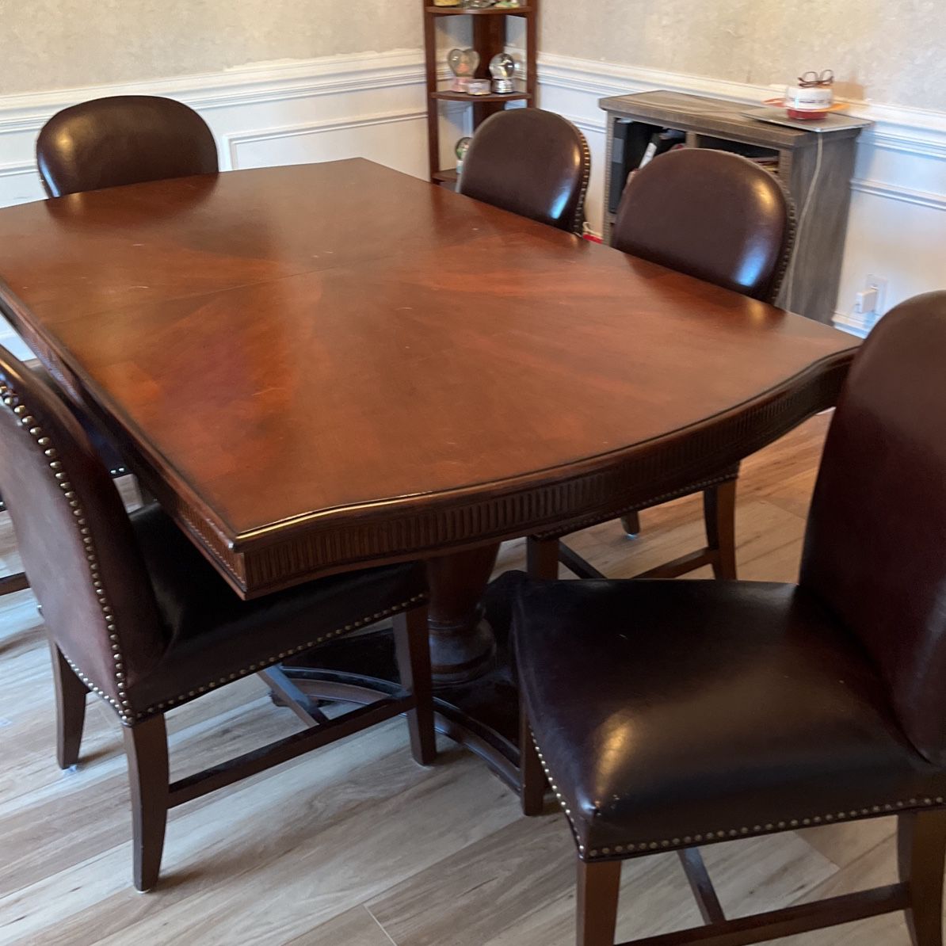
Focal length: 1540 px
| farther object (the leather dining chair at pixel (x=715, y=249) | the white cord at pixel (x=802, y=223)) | The white cord. |
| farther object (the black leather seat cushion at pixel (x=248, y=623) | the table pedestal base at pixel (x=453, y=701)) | The table pedestal base. |
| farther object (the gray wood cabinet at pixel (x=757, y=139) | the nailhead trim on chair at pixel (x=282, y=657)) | The gray wood cabinet. |
